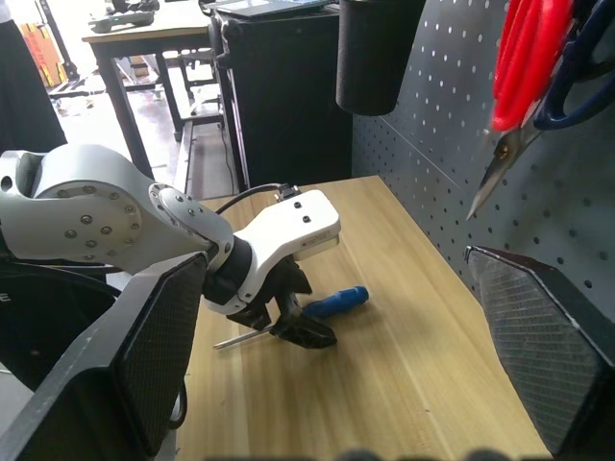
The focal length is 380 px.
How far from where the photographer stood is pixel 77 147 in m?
0.229

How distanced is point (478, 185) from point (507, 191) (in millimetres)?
41

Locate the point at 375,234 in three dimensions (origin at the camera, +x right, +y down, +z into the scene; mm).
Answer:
(92, 6, 480)

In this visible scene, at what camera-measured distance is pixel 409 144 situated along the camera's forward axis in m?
0.476

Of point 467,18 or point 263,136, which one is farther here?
point 263,136

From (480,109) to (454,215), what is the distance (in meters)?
0.116

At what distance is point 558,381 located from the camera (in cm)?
6.8

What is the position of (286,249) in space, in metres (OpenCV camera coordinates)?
(-0.012, 0.015, 0.298)

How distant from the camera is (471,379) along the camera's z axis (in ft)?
1.011

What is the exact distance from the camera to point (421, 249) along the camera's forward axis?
44.9cm

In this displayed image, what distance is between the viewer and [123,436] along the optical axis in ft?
0.213

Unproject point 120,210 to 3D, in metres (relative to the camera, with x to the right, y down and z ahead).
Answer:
(-0.109, -0.012, 0.227)

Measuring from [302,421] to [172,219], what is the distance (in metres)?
0.182

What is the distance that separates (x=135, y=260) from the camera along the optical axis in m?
0.252

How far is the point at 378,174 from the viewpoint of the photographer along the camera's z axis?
0.609 m

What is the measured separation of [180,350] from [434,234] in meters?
0.410

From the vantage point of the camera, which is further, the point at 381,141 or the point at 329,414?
the point at 381,141

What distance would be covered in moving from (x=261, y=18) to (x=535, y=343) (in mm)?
765

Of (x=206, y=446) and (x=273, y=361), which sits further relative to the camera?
(x=273, y=361)

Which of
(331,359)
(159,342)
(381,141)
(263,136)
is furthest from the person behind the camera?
(263,136)

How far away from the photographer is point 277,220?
317 millimetres

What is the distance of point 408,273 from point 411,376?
0.129 m

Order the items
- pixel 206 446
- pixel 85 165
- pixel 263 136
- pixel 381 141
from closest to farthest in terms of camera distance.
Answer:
pixel 85 165, pixel 206 446, pixel 381 141, pixel 263 136
